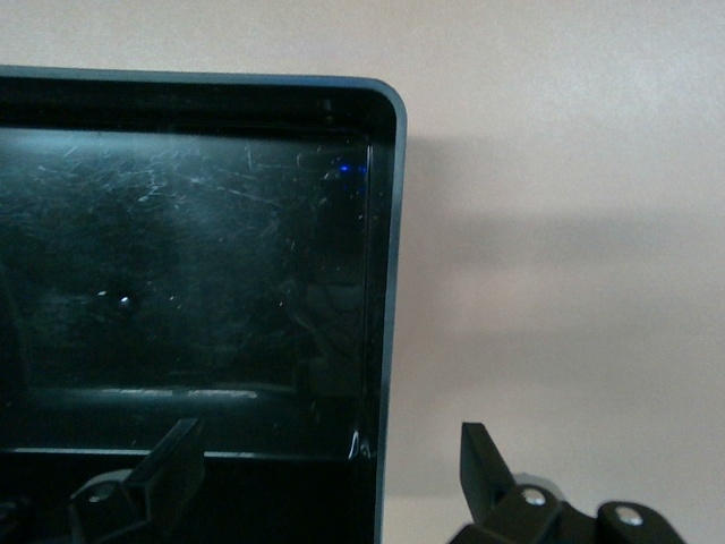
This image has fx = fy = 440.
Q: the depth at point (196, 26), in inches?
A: 9.2 in
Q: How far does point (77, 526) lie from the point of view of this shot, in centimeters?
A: 9.6 cm
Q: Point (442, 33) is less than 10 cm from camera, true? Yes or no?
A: no
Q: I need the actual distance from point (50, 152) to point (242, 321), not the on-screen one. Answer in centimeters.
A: 14.7 cm
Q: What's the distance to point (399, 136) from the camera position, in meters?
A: 0.159 m
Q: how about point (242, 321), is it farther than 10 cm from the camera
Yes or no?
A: yes
